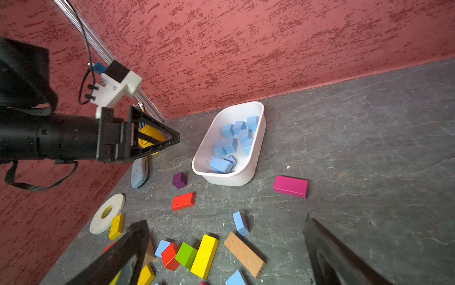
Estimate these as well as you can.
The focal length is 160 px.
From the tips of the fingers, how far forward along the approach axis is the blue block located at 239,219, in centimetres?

Around 14.4 cm

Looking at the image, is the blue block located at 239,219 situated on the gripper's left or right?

Right

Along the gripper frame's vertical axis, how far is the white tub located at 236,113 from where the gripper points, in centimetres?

Down 7.3 cm

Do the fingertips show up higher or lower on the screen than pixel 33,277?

Higher

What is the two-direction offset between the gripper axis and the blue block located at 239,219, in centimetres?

Right 2.6 cm, then down 17.0 cm

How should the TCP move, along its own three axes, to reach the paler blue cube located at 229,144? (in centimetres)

Right 1.2 cm, then down 12.3 cm, then forward 33.5 cm

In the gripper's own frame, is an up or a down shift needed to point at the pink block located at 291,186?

Down

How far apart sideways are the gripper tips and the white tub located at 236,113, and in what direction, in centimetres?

Right 3.4 cm

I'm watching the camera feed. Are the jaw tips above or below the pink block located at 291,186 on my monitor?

Below

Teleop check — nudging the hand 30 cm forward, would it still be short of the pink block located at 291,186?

No

